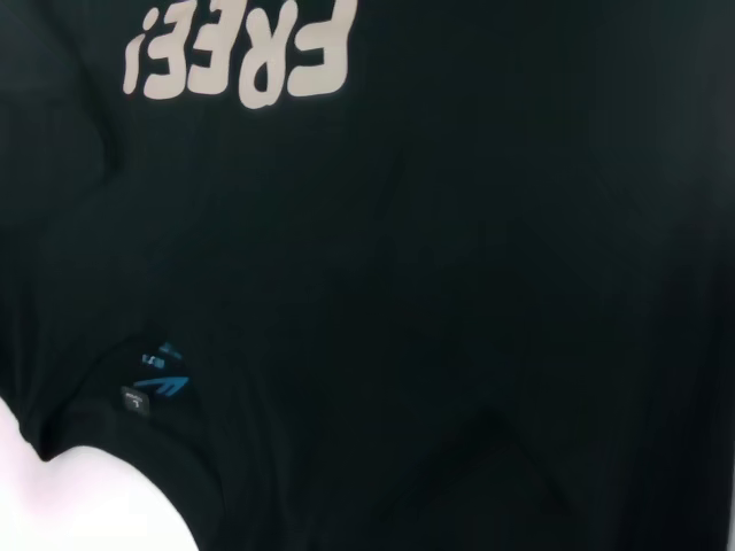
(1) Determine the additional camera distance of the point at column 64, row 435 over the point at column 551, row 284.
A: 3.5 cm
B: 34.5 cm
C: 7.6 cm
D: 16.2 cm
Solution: D
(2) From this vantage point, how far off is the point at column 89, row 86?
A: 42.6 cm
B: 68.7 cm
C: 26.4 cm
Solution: A
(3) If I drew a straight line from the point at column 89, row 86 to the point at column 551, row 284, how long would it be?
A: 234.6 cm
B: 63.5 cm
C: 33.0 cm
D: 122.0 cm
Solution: C
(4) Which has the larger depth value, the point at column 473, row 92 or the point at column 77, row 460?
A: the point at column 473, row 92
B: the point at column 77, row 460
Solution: B
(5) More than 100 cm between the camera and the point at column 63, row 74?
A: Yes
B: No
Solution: B
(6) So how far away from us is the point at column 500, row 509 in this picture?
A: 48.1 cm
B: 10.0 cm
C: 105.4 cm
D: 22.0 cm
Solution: D
